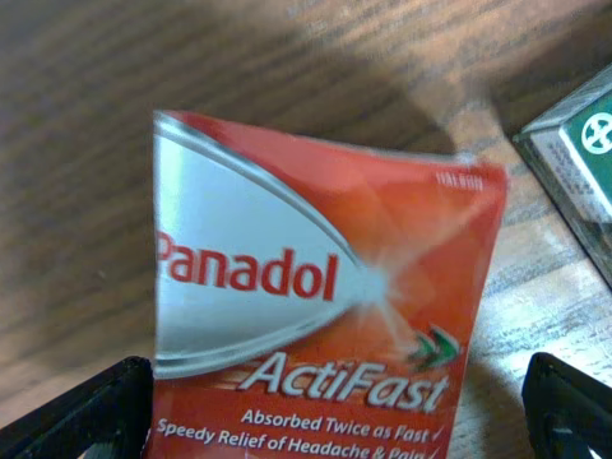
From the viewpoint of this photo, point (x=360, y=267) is seven centimetres away.
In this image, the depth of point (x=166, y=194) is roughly seven centimetres.
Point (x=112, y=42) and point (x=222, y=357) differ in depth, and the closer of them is point (x=222, y=357).
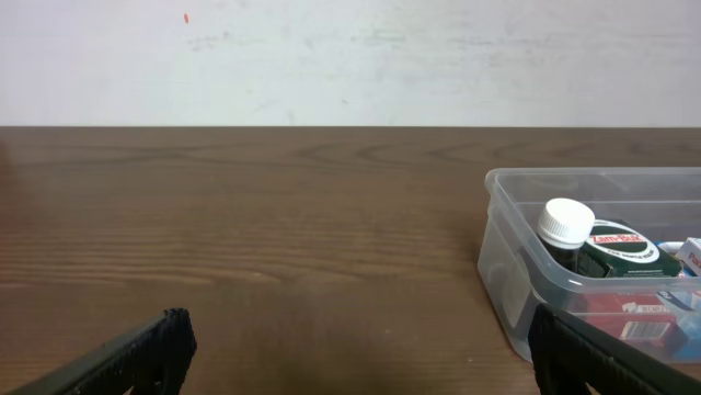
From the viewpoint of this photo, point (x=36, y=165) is forty-eight centimetres away.
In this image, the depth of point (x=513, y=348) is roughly twenty-seven centimetres.
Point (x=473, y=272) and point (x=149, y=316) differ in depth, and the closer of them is point (x=149, y=316).
